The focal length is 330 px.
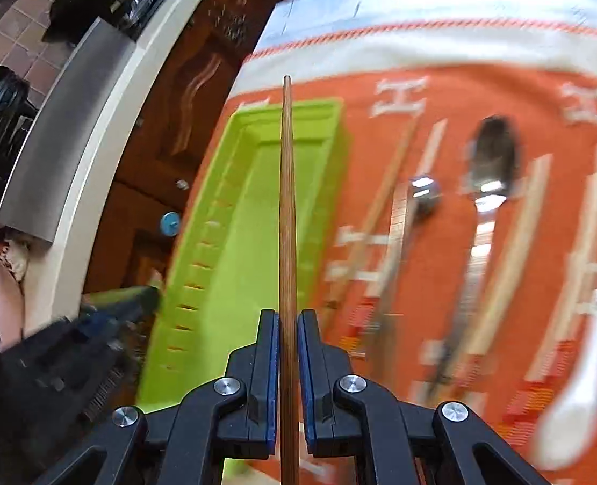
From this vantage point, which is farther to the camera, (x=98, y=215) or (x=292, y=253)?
(x=98, y=215)

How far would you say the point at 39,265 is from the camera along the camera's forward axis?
0.356 meters

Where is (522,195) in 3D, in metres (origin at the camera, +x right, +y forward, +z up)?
(0.161, 0.197, 0.033)

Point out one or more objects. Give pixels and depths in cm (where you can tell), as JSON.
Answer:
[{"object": "brown chopstick", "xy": [287, 205], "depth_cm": 14.5}, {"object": "tray", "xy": [232, 216], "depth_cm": 31.7}, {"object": "big spoon", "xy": [488, 173], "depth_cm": 20.6}, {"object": "white ceramic spoon", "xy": [582, 388]}]

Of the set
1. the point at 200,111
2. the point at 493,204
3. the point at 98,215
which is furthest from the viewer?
the point at 200,111

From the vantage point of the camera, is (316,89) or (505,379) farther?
(316,89)

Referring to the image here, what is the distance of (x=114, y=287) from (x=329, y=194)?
0.322 meters

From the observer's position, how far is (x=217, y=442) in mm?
64

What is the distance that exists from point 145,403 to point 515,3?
56.3 centimetres

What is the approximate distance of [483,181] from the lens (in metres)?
0.210

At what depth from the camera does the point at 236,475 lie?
23.3 cm

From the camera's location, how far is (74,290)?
0.324 meters

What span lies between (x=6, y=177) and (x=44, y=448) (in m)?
0.473

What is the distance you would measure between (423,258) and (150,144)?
0.407m

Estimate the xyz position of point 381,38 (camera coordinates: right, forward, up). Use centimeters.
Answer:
(9.2, 30.2, 21.9)

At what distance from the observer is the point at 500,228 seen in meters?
0.200

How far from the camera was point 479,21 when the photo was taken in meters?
0.248

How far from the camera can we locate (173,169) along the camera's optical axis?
482 millimetres
